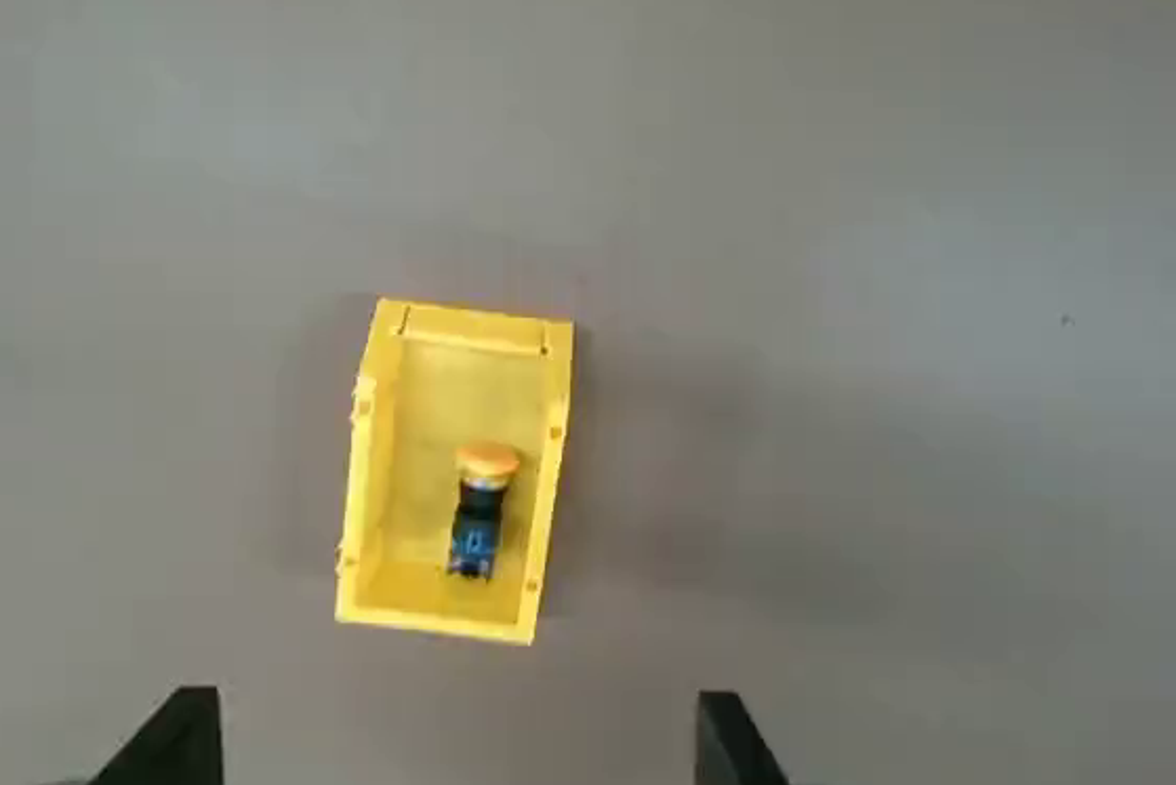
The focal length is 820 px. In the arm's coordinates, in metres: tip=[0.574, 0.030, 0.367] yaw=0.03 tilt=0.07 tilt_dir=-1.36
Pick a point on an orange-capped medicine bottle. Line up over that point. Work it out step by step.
Orange-capped medicine bottle: pixel (476, 510)
Spot straight below the gripper: (495, 410)
Gap right in the picture ≈ -0.012 m
Gap up in the picture ≈ -0.057 m
Picture right, in the arm's axes = (cos(yaw), sin(yaw)) = (cos(0.03), sin(0.03)) = (1.000, 0.030)
Picture up, in the arm's axes = (-sin(yaw), cos(yaw)) = (-0.030, 1.000)
Move = gap right × picture right + gap up × picture up = -0.012 × (1.000, 0.030) + (-0.057) × (-0.030, 1.000) = (-0.010, -0.057) m
Target = tip + move = (0.574, 0.030) + (-0.010, -0.057) = (0.564, -0.027) m
Distance to move = √((-0.010)² + (-0.057)²) = 0.058 m
Lined up already (within 0.02 m)? 0.058 ≥ 0.02, so no
